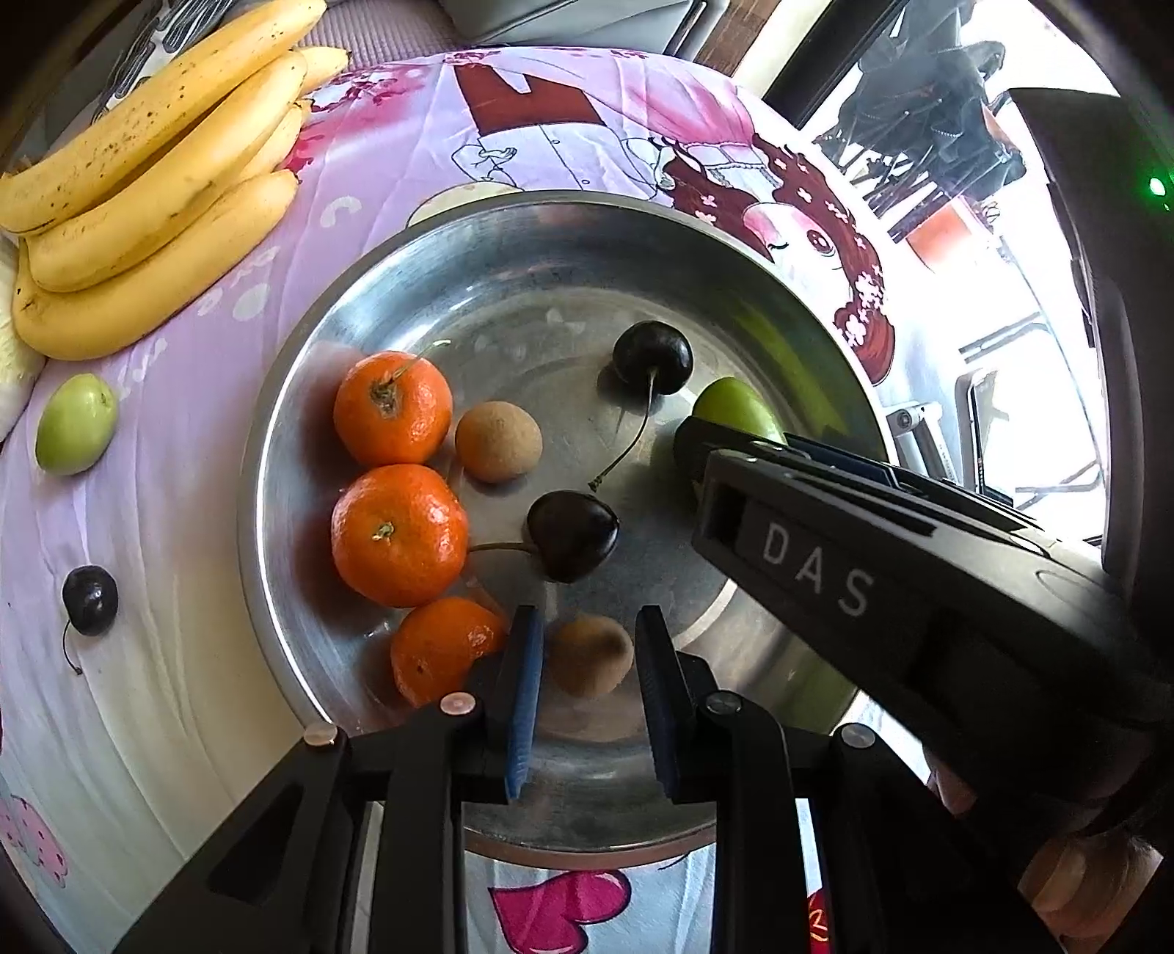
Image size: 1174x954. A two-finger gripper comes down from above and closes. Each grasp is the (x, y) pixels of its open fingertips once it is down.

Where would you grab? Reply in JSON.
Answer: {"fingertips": [[589, 330], [698, 412]]}

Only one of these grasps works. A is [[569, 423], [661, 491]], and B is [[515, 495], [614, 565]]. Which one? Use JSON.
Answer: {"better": "B", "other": "misses"}

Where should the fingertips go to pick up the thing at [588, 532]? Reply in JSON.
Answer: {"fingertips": [[528, 467], [608, 598]]}

